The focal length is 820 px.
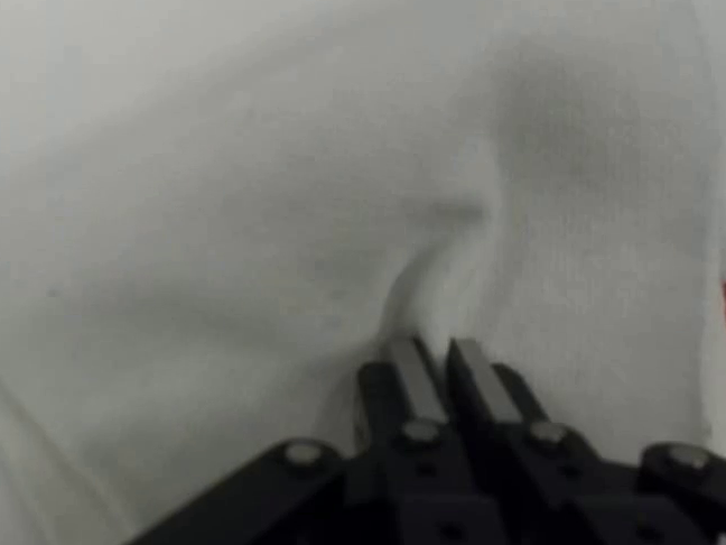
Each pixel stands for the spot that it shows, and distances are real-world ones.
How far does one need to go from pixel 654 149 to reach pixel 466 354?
0.056 m

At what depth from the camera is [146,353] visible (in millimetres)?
171

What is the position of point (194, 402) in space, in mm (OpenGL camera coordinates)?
(-36, -28, -172)

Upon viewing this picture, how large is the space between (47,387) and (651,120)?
13.6 centimetres

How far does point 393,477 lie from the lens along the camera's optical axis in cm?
11.7

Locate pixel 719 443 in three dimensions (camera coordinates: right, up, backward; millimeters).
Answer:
(73, -36, -176)

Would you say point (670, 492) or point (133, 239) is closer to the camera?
point (670, 492)

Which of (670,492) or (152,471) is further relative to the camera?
(152,471)

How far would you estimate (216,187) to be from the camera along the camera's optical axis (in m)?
0.169

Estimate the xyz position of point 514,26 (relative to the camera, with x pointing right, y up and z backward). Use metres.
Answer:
(0.030, 0.049, -0.172)

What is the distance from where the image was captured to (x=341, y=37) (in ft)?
0.586

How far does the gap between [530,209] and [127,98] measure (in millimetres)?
89

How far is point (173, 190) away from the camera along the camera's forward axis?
16.9 centimetres

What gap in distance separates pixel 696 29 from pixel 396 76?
0.060 meters

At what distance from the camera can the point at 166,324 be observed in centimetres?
17.0

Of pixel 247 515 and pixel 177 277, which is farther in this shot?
pixel 177 277

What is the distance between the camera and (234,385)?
0.173 metres

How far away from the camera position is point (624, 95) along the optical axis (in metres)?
0.171

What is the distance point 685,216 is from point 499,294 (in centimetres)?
4.0

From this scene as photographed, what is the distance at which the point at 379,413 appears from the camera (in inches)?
5.80

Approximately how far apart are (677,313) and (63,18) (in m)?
0.143
